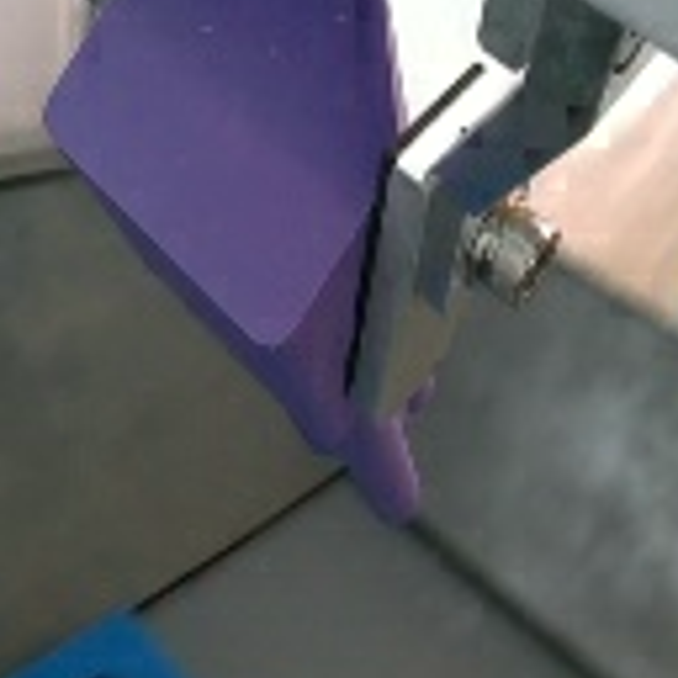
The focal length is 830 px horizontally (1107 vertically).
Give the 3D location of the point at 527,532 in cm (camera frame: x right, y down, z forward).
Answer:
(13.6, 10.8, 63.3)

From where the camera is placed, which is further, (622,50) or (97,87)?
(97,87)

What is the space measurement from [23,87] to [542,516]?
2.547ft

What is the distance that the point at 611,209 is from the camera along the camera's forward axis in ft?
2.461

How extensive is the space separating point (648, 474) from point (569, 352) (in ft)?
0.296

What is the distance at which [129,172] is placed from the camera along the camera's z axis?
126mm

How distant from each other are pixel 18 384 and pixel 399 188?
40.1 centimetres

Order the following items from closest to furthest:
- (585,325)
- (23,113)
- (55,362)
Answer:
(55,362) < (585,325) < (23,113)

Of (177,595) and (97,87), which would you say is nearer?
(97,87)

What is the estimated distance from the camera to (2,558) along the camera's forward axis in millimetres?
435

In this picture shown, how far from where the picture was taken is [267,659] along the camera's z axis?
514 mm

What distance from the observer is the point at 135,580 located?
0.501 metres

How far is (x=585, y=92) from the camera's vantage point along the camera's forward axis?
97 millimetres

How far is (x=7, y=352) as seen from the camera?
1.504ft

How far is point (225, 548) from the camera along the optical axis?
1.850 feet

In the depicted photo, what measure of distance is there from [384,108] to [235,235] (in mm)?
25

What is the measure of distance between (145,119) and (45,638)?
1.247 ft

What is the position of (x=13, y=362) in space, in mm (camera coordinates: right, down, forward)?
(-188, 10, 460)

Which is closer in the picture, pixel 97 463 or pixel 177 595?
pixel 97 463

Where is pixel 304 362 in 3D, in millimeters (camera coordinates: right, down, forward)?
(-5, 3, 120)

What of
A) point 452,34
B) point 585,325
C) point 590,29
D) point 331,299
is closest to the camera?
point 590,29

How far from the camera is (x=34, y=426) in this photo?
0.463 m

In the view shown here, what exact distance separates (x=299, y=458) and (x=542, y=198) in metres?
0.294
